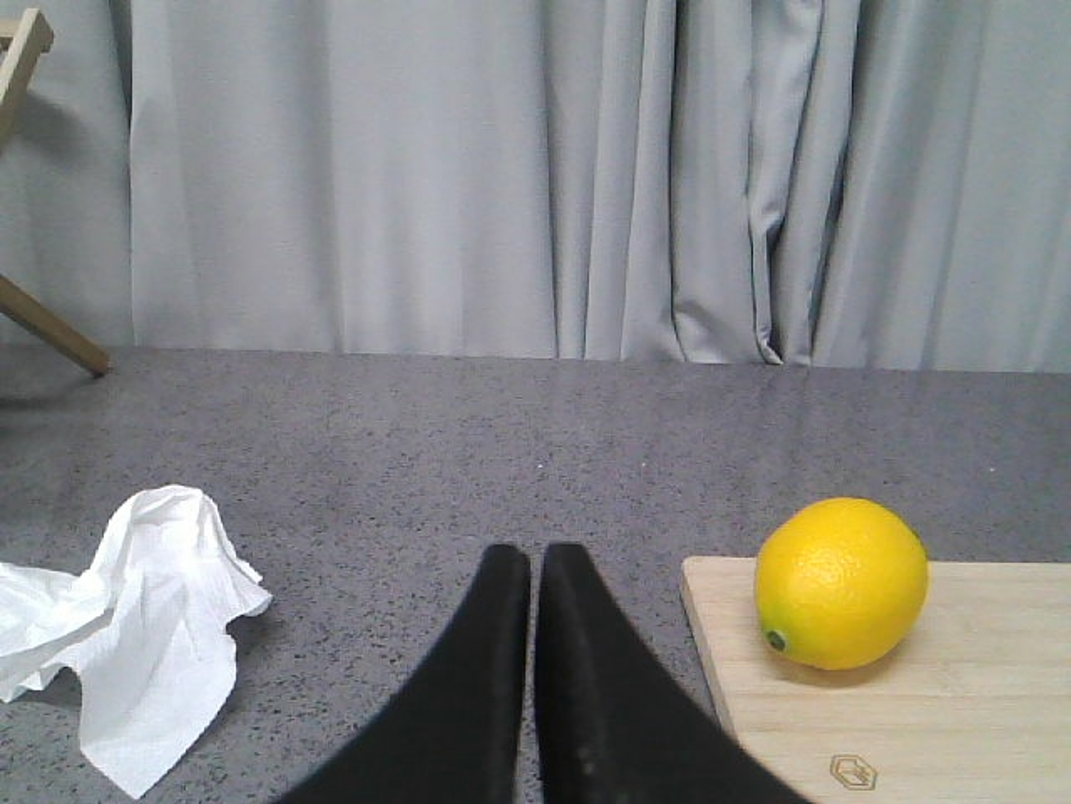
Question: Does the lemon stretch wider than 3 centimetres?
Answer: yes

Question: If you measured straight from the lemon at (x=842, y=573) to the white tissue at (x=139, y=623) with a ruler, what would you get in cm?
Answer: 30.2 centimetres

